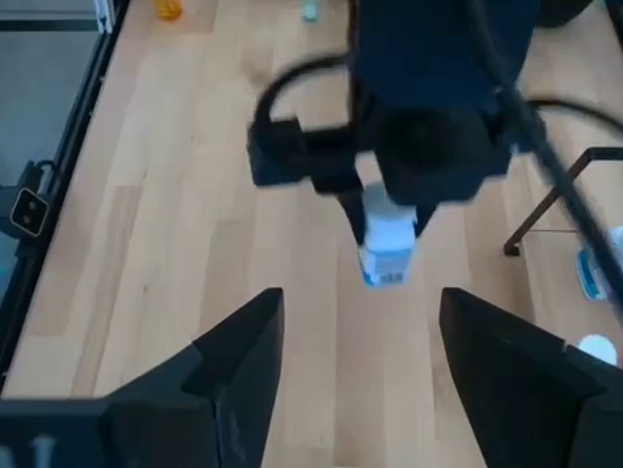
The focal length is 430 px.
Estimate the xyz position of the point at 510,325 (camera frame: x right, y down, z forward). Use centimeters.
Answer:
(3.7, 1.7, 8.0)

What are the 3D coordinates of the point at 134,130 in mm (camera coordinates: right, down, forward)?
(-229, -134, 560)

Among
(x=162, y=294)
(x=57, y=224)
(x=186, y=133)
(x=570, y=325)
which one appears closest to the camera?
(x=570, y=325)

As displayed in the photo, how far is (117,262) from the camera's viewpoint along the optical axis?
483 millimetres

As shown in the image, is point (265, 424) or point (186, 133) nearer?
point (265, 424)

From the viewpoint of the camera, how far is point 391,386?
0.413 meters

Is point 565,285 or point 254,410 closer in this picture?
point 254,410

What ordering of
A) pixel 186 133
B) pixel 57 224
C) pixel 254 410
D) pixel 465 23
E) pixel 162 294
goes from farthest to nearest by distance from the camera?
pixel 186 133 > pixel 57 224 > pixel 162 294 > pixel 465 23 > pixel 254 410

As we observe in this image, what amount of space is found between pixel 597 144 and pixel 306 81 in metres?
0.374

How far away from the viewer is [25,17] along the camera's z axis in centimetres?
193.2

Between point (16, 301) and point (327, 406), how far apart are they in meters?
0.349

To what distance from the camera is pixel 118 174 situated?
1.748 ft

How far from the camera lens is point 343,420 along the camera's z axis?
40.3 cm

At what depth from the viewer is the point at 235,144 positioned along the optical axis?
54.3 centimetres

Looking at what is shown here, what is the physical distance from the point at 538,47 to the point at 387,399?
0.513 metres

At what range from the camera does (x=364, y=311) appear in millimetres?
445

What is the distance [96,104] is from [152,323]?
0.326 m

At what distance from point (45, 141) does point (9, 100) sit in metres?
0.296

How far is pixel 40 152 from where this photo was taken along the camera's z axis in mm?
1601

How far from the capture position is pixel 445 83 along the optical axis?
0.158 meters

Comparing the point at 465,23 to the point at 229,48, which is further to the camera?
the point at 229,48

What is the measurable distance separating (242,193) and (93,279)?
0.189 metres

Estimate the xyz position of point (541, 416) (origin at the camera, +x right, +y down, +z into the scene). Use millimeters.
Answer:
(35, 28, 65)
